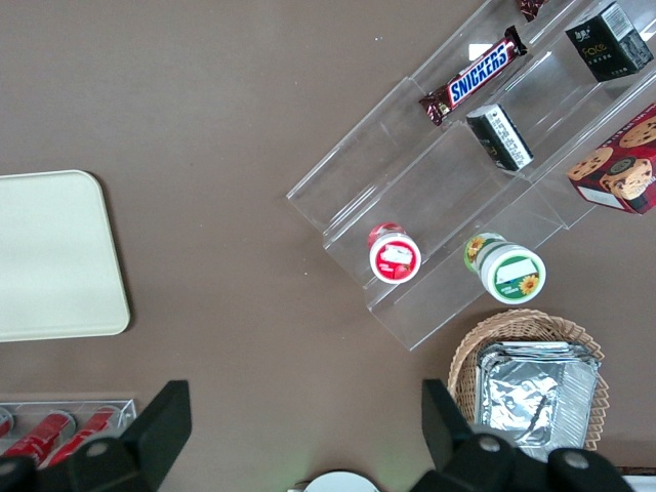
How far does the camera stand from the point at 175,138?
576mm

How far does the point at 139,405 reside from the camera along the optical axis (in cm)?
68.9

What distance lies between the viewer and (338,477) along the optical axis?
2.293 ft

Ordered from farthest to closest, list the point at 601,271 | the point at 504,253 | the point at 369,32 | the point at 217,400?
the point at 217,400
the point at 601,271
the point at 369,32
the point at 504,253

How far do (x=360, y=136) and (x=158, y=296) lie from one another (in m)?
0.396

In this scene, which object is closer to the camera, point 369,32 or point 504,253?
point 504,253

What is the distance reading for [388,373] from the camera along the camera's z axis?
65.9 centimetres

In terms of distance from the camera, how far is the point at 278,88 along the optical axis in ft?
1.815

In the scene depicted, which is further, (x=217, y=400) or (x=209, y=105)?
(x=217, y=400)

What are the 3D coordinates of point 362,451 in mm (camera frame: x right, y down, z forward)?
(48, 356, 697)

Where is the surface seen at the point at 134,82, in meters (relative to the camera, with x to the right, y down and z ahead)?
(-0.272, -0.219, 0.559)

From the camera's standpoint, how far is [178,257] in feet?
2.038

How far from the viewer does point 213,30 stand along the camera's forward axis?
0.536m

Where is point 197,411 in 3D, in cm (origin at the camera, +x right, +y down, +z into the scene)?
(-23.0, 28.4, 68.7)

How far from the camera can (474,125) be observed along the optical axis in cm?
44.8

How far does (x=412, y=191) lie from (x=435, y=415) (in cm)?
48.7

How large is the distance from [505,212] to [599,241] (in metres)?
0.192

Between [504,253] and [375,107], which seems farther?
[375,107]

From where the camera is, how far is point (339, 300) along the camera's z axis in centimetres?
63.2

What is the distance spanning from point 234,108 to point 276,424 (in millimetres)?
513

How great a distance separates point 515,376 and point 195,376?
49.8 cm

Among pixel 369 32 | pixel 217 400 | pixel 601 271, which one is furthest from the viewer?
pixel 217 400

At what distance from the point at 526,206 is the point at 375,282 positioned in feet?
0.686
